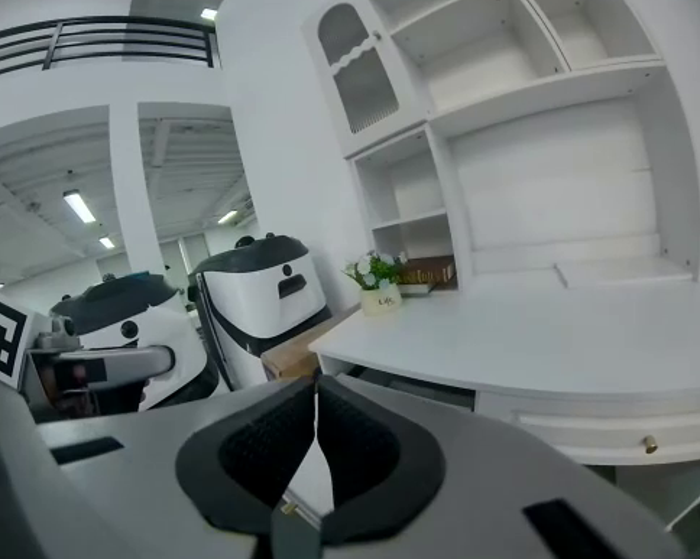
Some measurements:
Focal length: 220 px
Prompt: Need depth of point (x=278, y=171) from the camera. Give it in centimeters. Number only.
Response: 124.4

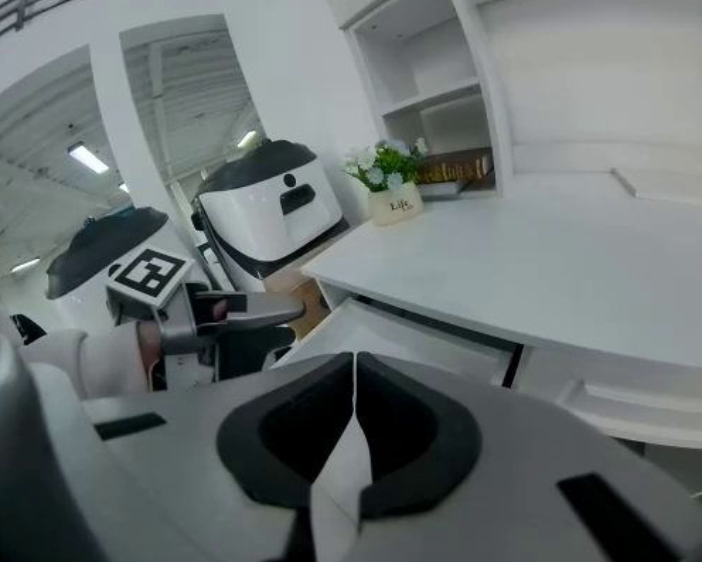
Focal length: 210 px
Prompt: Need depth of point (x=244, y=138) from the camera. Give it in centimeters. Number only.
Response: 369.3

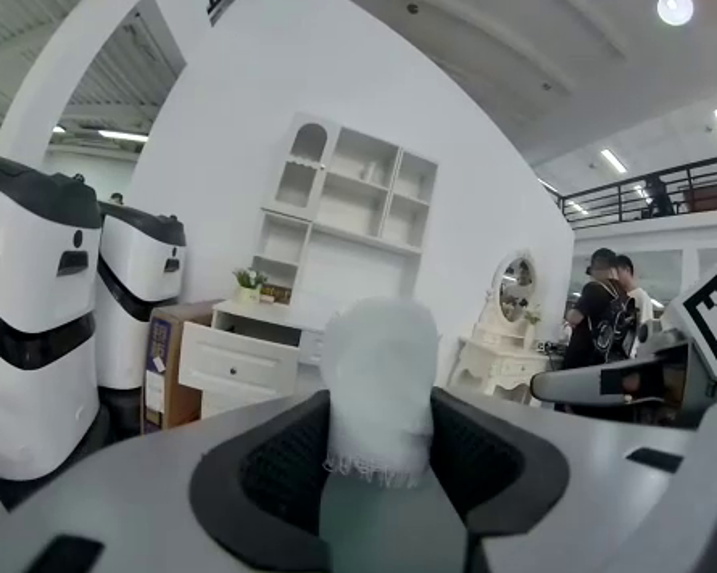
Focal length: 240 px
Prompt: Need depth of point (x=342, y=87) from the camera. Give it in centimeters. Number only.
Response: 150.9

